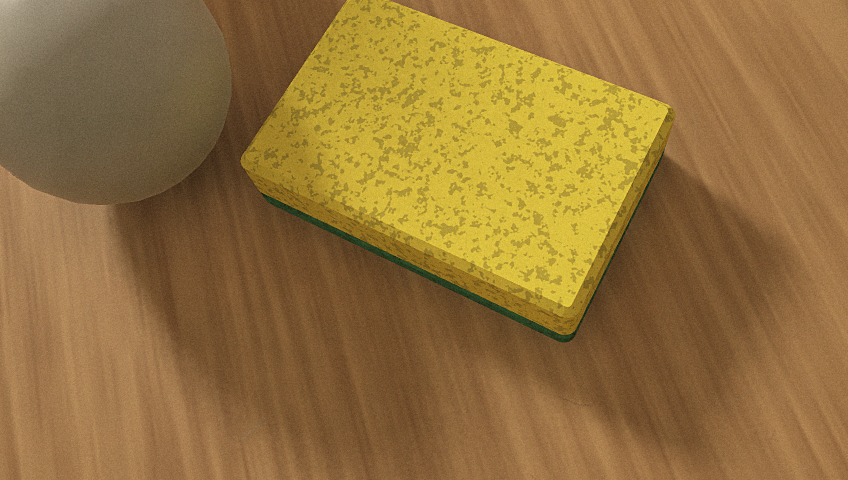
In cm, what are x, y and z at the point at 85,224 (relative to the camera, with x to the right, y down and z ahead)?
(-9.8, -0.4, 23.6)

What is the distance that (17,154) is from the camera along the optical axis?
0.192 metres

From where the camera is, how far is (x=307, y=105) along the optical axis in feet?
0.703

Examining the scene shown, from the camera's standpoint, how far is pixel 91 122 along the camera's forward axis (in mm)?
186

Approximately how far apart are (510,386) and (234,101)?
11.9 cm

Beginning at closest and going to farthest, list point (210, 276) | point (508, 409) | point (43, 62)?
1. point (43, 62)
2. point (508, 409)
3. point (210, 276)

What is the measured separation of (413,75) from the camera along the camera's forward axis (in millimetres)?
214

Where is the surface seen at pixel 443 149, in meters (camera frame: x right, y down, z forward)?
(0.005, -0.023, 0.204)

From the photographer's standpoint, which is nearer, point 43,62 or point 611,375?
point 43,62

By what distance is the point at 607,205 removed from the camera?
0.635 feet

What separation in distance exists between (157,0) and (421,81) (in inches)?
2.64

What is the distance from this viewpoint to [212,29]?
0.208 meters

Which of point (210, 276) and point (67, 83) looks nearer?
point (67, 83)

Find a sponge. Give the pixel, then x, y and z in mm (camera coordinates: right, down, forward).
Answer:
(462,160), at (10, -20, 203)

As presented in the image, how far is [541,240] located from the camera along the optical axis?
0.192 m

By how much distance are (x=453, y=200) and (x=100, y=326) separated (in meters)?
0.104

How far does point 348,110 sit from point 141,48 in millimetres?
52

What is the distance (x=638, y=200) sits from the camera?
0.683 ft
